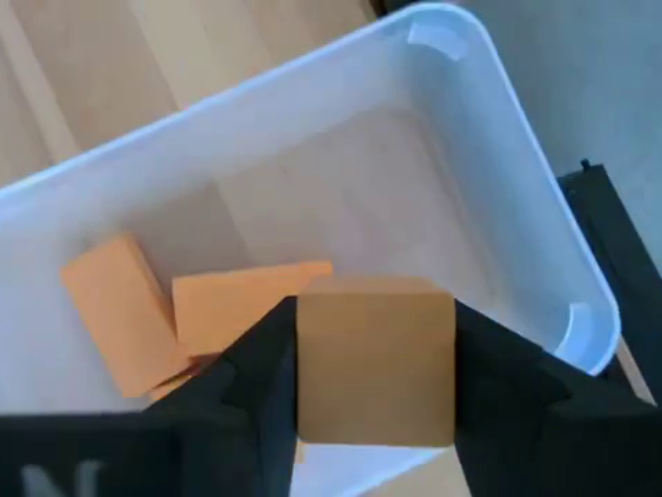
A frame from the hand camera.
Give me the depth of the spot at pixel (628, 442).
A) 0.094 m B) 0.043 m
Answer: B
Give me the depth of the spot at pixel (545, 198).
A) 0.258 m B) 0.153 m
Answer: B
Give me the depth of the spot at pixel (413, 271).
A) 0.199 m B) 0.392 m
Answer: A
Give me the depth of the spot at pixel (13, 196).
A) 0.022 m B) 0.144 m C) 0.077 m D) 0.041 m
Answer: B
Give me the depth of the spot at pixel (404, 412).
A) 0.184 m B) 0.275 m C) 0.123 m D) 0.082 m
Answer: D
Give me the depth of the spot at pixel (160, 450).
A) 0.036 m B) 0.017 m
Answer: A
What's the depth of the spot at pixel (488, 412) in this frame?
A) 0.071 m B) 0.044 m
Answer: A
